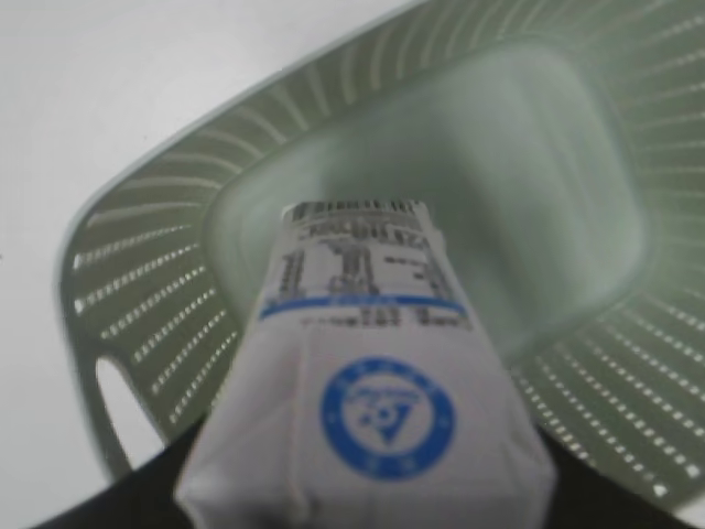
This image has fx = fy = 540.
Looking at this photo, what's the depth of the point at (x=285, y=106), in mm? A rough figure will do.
173
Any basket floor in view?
Yes
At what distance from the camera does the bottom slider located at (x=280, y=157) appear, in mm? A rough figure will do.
Not found
